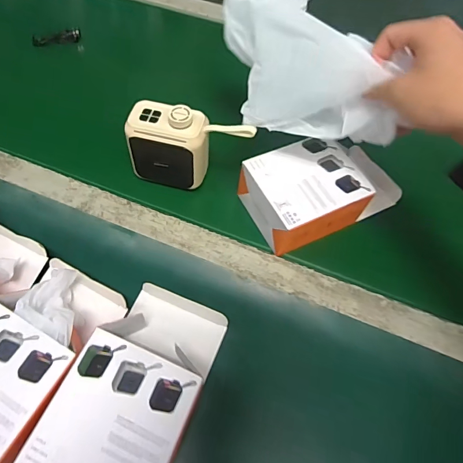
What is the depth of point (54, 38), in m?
0.590
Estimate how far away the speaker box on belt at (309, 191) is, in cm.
41.8
